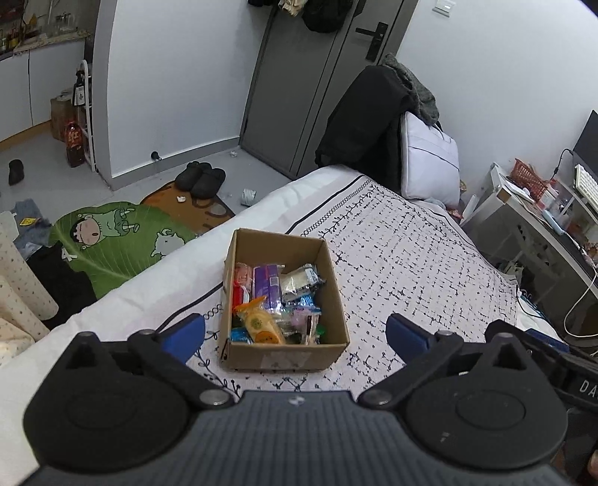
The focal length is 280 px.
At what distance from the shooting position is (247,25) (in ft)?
3.67

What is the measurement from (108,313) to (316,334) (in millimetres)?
318

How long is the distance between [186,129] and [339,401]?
156.6 cm

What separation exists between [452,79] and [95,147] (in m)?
1.71

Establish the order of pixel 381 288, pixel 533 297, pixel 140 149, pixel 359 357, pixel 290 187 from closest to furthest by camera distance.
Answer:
pixel 359 357
pixel 381 288
pixel 290 187
pixel 533 297
pixel 140 149

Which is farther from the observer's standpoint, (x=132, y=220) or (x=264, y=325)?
(x=132, y=220)

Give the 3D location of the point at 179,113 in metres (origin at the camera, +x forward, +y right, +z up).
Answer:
(1.224, -0.603, 0.697)

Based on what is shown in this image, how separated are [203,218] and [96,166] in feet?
2.43

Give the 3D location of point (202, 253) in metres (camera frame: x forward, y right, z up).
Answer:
(0.485, -0.171, -0.008)

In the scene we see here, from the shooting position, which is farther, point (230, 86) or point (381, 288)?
point (230, 86)

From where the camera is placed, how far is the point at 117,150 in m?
1.06

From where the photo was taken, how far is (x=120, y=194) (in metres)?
1.14

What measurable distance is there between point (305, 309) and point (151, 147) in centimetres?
125.8

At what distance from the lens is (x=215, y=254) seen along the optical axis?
0.49 meters

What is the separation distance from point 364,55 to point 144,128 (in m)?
1.10

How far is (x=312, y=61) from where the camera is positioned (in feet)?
3.97

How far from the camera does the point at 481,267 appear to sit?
2.209ft

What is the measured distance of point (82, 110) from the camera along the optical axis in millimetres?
984

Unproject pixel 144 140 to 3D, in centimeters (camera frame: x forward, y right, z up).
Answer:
(115.3, -74.9, 53.7)

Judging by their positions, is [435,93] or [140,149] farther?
[140,149]

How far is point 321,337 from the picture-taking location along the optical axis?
0.40m

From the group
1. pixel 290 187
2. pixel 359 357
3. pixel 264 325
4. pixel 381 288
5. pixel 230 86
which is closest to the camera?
pixel 264 325

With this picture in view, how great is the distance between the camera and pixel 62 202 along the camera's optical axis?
3.273 feet
